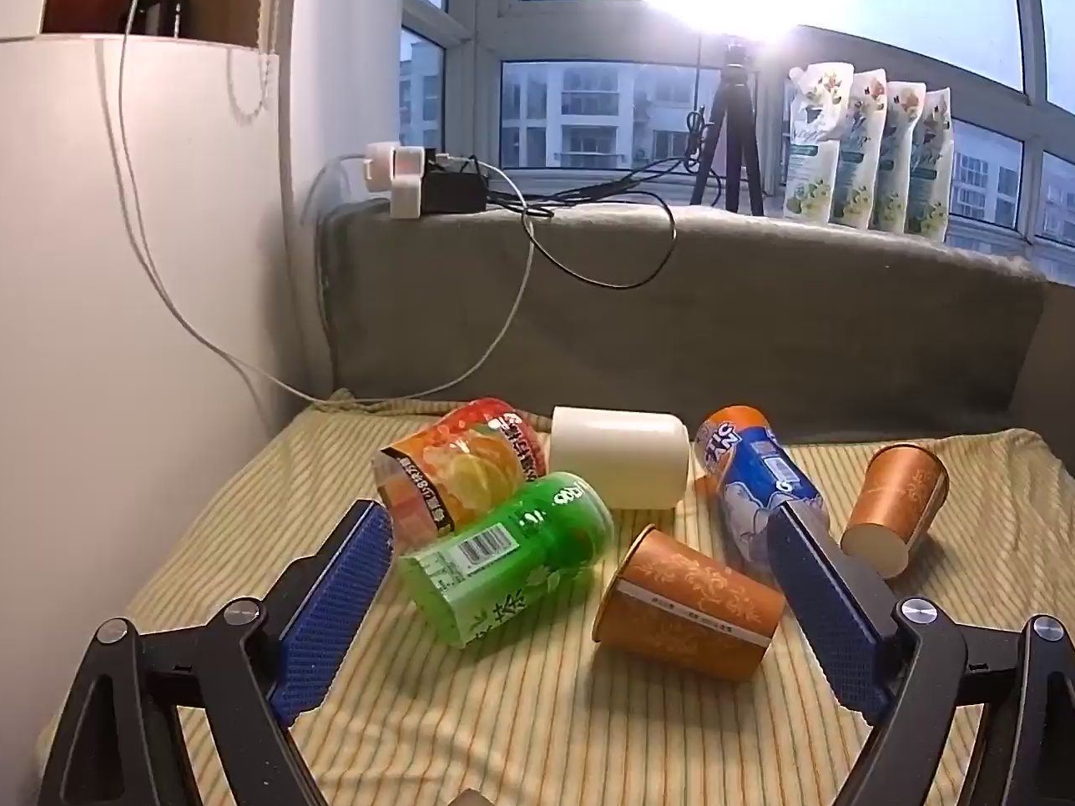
please estimate depth for the grey padded ledge located at (756,302)
In centimetres, please.
46.5 centimetres
How long is it, the white cup located at (618,455) in centimetres?
9.6 centimetres
Which one is more in the foreground, the green cup located at (505,551) or the power strip located at (406,176)?
the green cup
ok so the blue cup located at (751,476) and the tripod located at (737,142), which one is further away from the camera in this shot
the tripod
The white cup located at (618,455) and the striped yellow cloth located at (555,736): which is further from the camera?
the white cup
